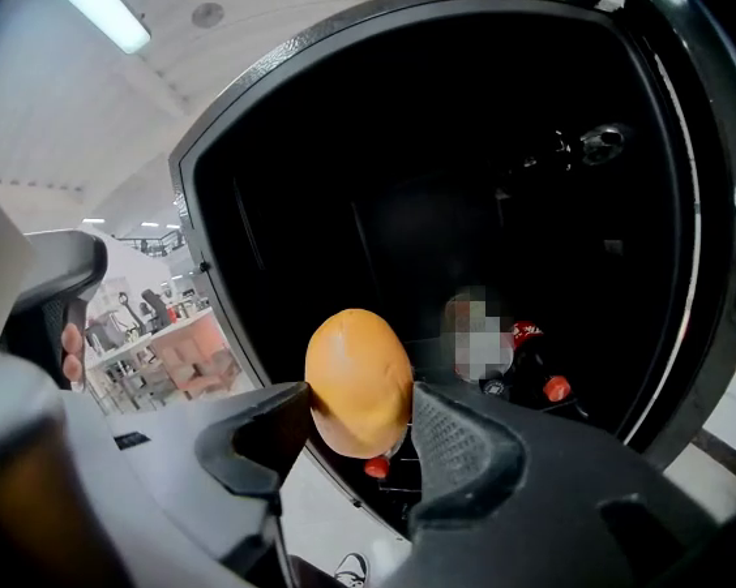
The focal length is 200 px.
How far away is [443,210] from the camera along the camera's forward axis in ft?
1.084

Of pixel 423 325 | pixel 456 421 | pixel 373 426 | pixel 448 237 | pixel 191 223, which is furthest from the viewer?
pixel 423 325

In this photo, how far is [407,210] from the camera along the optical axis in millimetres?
348

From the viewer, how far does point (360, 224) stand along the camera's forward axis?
0.388 metres

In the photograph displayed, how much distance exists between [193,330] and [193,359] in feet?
1.068

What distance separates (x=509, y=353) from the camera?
0.231 metres

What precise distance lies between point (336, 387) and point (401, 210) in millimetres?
333

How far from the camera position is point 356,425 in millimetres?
103

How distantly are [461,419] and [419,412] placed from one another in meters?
0.032

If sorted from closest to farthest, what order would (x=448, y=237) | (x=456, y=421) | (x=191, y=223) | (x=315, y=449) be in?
(x=456, y=421) < (x=191, y=223) < (x=315, y=449) < (x=448, y=237)

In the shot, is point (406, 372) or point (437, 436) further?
point (406, 372)

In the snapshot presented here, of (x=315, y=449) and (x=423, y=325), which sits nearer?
(x=315, y=449)

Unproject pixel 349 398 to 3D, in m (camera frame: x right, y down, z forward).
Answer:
(-0.010, 0.058, 0.103)

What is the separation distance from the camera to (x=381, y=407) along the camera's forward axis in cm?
10.3

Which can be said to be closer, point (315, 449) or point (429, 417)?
point (429, 417)

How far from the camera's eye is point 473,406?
0.072m

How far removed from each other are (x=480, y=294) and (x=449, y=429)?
0.348 m

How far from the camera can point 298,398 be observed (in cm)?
9.7

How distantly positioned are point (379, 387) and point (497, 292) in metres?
0.355

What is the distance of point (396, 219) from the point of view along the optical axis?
0.362 metres

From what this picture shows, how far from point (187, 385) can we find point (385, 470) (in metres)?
2.531

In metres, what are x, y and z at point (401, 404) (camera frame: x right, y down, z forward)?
(0.019, 0.063, 0.105)

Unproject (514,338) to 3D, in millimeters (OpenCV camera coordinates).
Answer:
(212, 65, 249)
